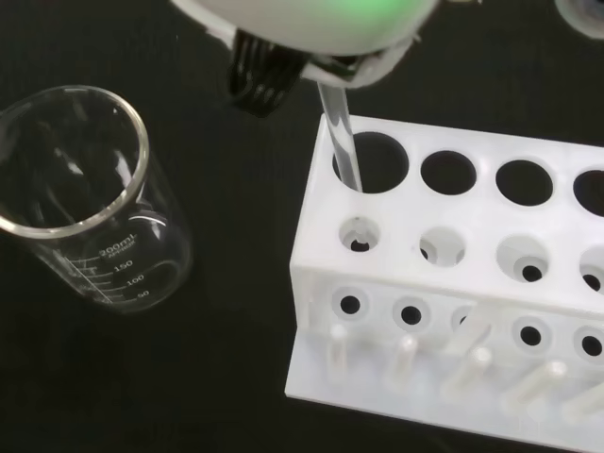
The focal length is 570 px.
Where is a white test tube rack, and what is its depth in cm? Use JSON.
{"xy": [453, 284], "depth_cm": 20.7}
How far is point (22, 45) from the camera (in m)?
0.381
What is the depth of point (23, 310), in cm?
29.9
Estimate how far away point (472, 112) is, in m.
0.349
